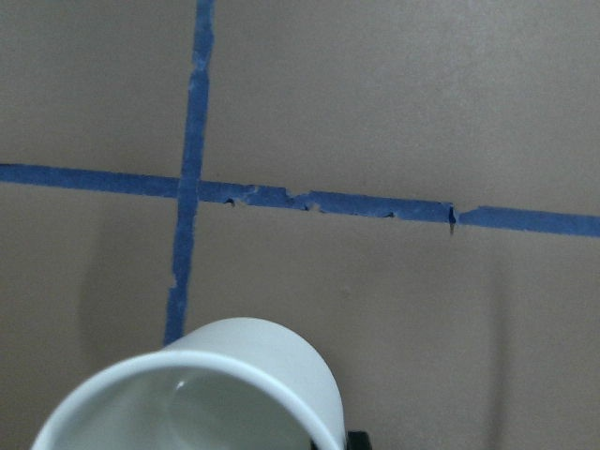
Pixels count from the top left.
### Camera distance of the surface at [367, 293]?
0.202 meters

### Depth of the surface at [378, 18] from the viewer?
0.208 meters

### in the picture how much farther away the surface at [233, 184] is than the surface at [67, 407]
0.059 meters

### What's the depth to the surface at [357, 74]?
0.207 meters

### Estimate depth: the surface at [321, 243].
0.204 meters

